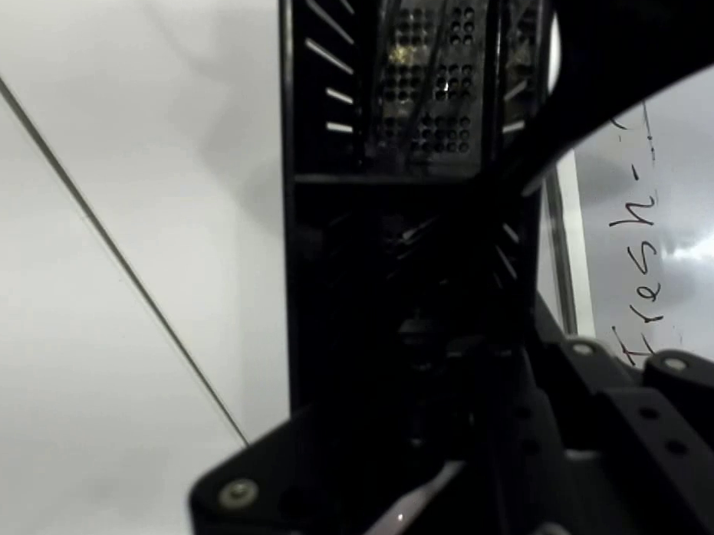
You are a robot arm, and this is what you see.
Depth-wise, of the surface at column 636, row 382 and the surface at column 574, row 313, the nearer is the surface at column 636, row 382.
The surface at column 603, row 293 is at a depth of 0.35 metres.
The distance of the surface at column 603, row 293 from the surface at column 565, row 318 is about 0.03 metres.
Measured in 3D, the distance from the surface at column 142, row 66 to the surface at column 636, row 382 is 0.35 metres.
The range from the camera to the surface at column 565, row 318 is 0.36 metres.
